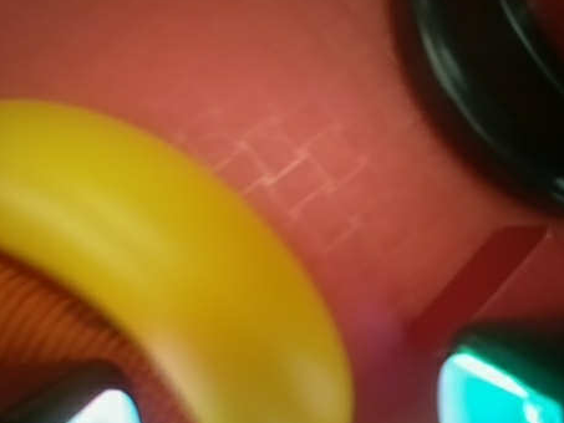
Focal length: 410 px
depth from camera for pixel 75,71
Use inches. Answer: 3.5in
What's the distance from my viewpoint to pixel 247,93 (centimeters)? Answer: 8.9cm
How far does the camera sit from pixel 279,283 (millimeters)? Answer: 68mm
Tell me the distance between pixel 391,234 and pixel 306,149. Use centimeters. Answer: 2.6cm
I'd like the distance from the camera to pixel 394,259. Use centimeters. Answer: 8.7cm
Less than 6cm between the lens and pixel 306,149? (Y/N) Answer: N
